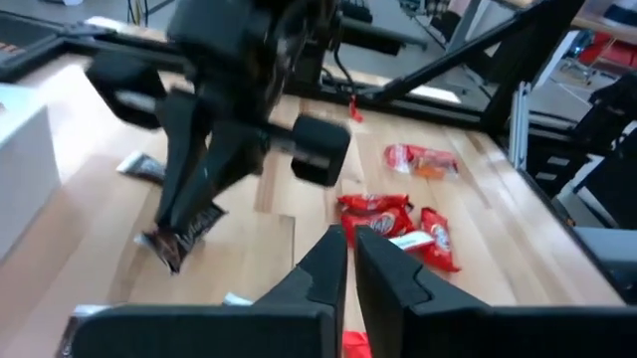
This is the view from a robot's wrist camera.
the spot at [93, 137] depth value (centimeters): 35
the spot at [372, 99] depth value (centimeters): 56
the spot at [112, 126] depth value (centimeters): 38
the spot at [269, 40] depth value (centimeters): 19
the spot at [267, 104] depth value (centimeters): 23
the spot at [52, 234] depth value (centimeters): 26
